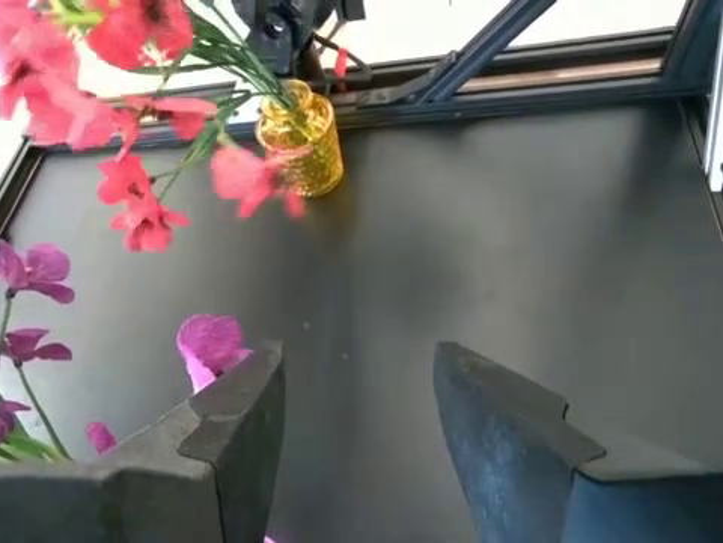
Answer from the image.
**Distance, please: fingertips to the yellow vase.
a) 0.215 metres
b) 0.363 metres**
b)

